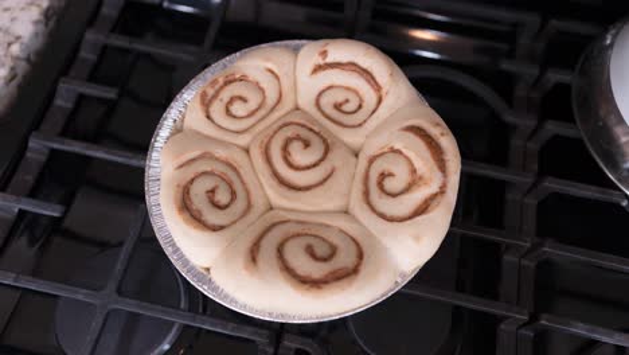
<question>In the actual world, the center cinnamon roll at column 303, row 164 is how far from the round aluminum foil pan at column 157, row 218 in m?</question>
<answer>approx. 0.110 m</answer>
<question>How wide must the gripper open to fit around the raw cinnamon roll dough at column 311, row 179 in m?</question>
<answer>approx. 0.205 m</answer>
<question>Say the depth of the round aluminum foil pan at column 157, row 218. Give it in m.</question>
<answer>approx. 0.683 m</answer>
<question>need width of the center cinnamon roll at column 303, row 164
Give it in m.</question>
<answer>approx. 0.076 m</answer>
<question>Estimate how far from the lens the raw cinnamon roll dough at column 311, row 179 is. Give it in m.</question>
<answer>approx. 0.672 m</answer>
